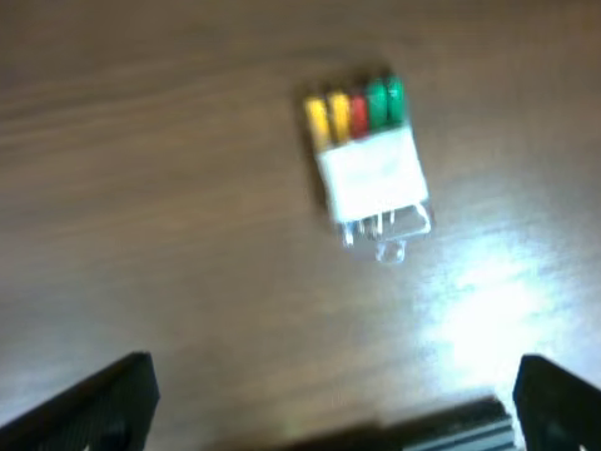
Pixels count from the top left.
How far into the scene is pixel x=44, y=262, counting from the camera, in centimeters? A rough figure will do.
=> 31 centimeters
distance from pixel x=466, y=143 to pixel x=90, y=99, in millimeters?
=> 267 millimeters
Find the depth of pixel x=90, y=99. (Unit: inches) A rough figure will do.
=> 11 inches
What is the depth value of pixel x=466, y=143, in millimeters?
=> 295 millimeters
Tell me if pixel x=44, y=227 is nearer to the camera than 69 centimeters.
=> yes
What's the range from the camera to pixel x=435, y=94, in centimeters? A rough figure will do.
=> 29 centimeters
